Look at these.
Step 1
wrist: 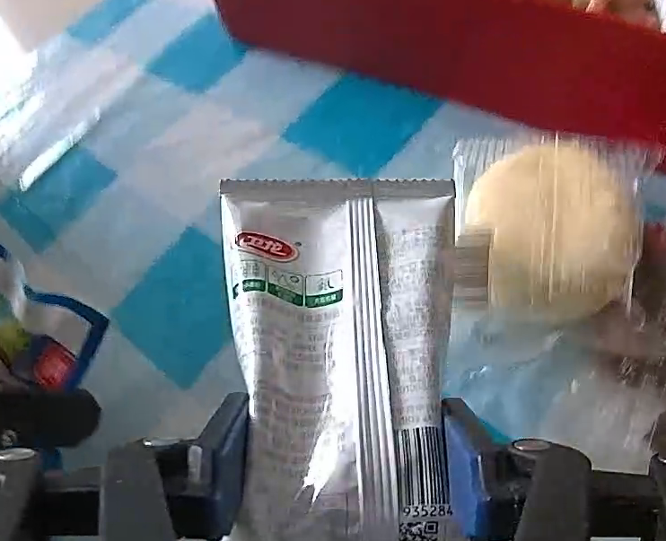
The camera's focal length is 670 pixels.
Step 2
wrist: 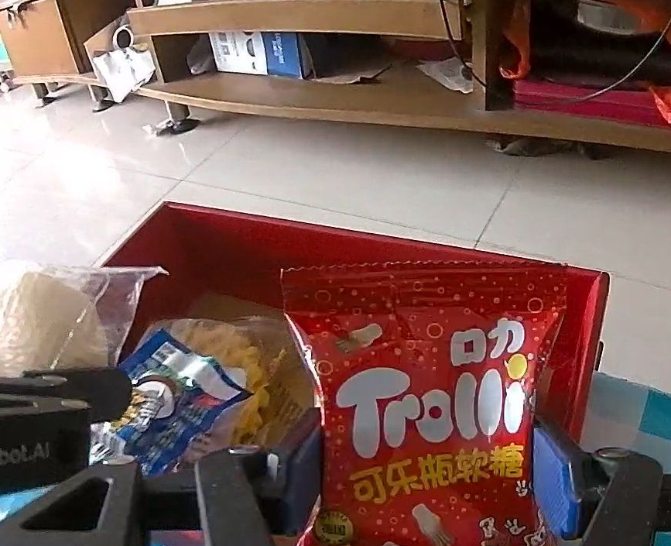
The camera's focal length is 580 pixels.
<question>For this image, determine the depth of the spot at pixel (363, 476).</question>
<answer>12.8 cm</answer>
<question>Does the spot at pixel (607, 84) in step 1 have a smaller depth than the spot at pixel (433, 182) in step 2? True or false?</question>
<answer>true</answer>
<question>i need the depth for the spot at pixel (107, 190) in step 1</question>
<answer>31.0 cm</answer>
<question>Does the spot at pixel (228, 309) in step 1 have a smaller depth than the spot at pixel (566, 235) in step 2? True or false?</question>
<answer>true</answer>
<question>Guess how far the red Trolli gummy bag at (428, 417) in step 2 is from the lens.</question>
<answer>13.3 cm</answer>
